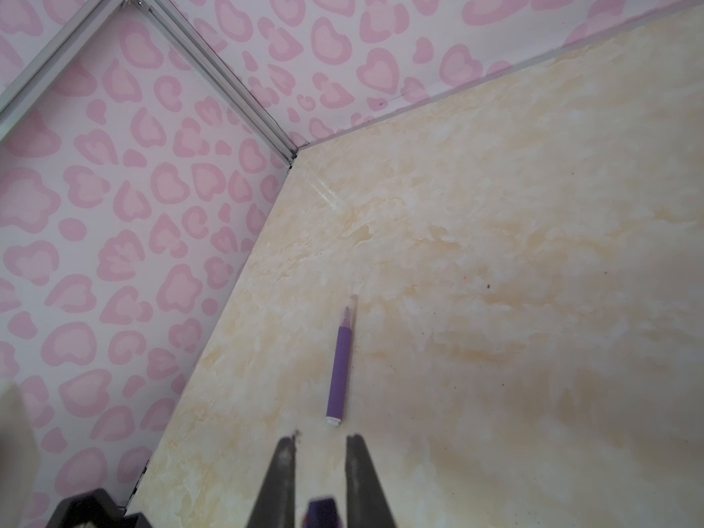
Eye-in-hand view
Between the spot at (495,253) and the spot at (158,128), what's closest to the camera? Reply in plain English.
The nearer one is the spot at (495,253).
Which one is farther, camera-wise: the spot at (498,101) or the capped purple pen seen at (338,375)? Reply in plain English.
The spot at (498,101) is deeper.
Tell me the distance between the capped purple pen seen at (338,375) and the spot at (520,13). Measure in m. Reply in plain English.
Approximately 0.456m.
How much distance separates the camera from the spot at (520,13)? Measure in m. Reply in plain English.
Its depth is about 0.432m.
